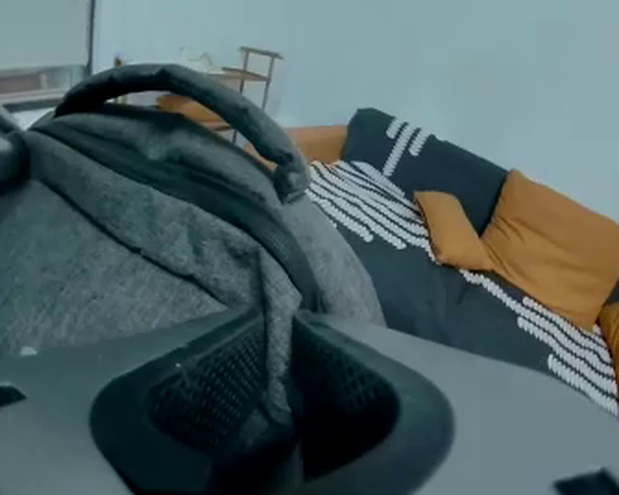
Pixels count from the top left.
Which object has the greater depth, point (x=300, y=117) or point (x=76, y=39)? My answer is point (x=300, y=117).
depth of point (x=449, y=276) It's 96.4 cm away.
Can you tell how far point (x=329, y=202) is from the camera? About 111.7 cm.
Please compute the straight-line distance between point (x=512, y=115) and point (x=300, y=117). About 128.3 cm, straight-line.
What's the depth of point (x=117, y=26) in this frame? The depth is 85.9 cm.
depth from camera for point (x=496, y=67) It's about 99.0 cm away.
